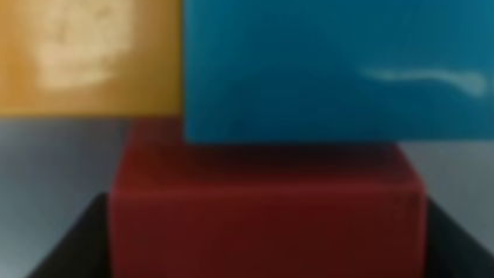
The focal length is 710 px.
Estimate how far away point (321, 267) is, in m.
0.098
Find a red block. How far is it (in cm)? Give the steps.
Location: (259, 236)
Edge pixels: (109, 222), (424, 222)
Span in pixels = 424 - 109 = 315 px
Physical span ~ 4.3 cm
Distance = focal length * physical span / span in pixels = 710 * 4.3 / 315 = 9.7 cm
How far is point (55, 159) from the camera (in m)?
0.127
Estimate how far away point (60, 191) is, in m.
0.129
